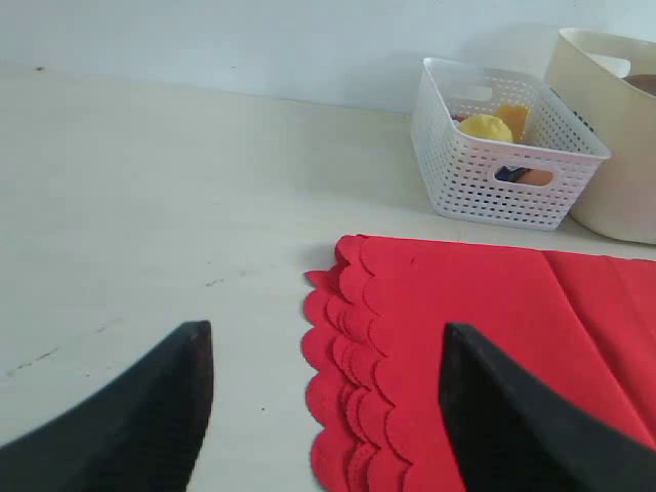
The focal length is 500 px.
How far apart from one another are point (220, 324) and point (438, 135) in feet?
0.94

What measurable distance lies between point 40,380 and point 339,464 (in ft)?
0.58

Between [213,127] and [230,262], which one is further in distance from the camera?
[213,127]

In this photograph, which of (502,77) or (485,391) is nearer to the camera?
(485,391)

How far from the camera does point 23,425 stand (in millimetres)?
268

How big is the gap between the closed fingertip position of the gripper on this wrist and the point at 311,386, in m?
0.20

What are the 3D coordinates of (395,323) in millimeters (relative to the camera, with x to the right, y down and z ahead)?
(50, 72, 362)

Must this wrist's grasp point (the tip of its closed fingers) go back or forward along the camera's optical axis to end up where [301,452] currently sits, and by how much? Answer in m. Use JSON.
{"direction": "forward", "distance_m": 0.160}

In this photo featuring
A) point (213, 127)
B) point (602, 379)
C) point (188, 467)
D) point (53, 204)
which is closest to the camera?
point (188, 467)

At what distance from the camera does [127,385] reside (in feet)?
0.28

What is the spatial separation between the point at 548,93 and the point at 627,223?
0.567ft

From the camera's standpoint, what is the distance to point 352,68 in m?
0.64

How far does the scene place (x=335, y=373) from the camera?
32.2cm

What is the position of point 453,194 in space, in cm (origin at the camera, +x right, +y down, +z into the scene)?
(12.1, -2.8, 47.7)

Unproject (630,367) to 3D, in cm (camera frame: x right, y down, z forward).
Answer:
(21.6, 10.2, 36.0)

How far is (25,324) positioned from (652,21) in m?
0.75

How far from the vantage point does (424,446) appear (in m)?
0.29

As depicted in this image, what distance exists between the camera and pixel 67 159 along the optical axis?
0.47m

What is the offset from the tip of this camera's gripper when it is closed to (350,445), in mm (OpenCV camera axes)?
(12, 93, 166)

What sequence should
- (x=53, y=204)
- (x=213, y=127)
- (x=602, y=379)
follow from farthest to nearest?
(x=213, y=127), (x=53, y=204), (x=602, y=379)

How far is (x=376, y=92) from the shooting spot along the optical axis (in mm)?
667

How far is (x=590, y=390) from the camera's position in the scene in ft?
1.11

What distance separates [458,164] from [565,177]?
99 millimetres

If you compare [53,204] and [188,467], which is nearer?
[188,467]

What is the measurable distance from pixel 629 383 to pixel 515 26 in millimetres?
451

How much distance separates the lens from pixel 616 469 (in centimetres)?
6.3

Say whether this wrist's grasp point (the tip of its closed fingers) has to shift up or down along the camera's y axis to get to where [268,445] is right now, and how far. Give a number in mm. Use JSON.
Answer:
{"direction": "down", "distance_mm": 90}
